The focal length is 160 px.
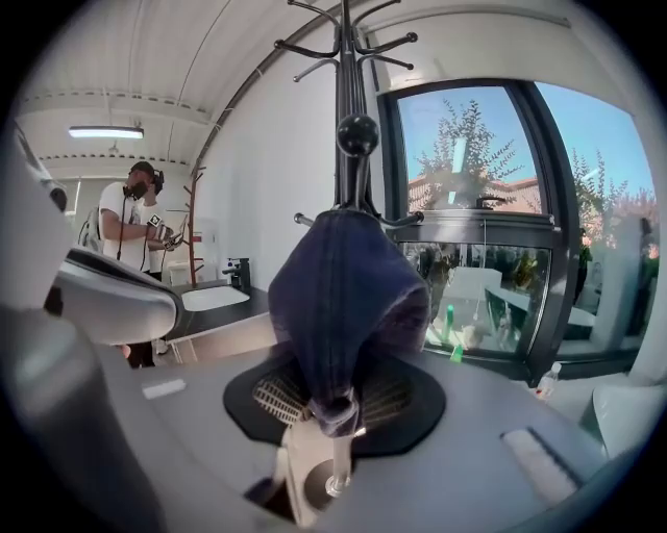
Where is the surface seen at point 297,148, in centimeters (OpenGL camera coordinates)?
(-16.6, 50.5, -58.3)

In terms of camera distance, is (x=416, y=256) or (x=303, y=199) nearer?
(x=303, y=199)

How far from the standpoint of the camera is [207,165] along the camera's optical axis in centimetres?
161.7

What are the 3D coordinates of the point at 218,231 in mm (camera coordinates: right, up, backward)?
(-1068, 298, -1223)

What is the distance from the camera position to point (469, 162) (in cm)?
45.9

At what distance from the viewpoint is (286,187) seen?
0.63 m

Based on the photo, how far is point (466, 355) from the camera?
552 millimetres

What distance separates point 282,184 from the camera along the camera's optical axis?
2.117 feet

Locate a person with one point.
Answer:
(126, 224)

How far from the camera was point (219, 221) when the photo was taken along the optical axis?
119.4cm

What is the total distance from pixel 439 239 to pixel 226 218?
140.5cm

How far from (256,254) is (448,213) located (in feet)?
3.07

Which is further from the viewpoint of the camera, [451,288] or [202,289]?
[202,289]

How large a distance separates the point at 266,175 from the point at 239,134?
810mm

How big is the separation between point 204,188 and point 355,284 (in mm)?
2534

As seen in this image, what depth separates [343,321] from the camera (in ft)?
0.26

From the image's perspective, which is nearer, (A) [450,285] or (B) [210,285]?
(A) [450,285]

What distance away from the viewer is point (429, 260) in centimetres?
64.9
